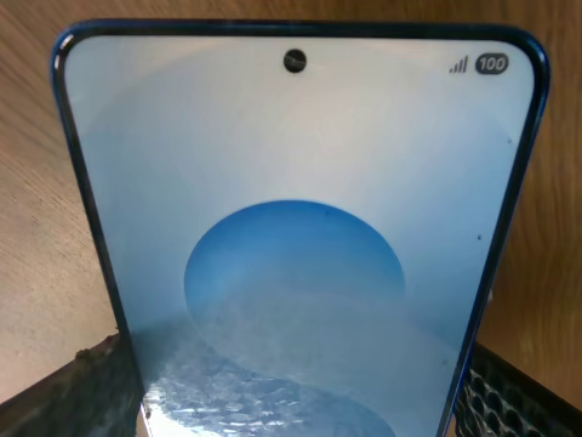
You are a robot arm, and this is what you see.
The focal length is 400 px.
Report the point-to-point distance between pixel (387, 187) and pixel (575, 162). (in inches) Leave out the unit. 6.1
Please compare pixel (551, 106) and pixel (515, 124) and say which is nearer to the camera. pixel (515, 124)
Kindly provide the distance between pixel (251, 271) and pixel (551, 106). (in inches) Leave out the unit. 5.8
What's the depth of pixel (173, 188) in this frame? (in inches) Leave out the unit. 2.7
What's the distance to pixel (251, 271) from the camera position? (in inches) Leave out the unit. 3.0
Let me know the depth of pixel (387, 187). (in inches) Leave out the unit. 2.6
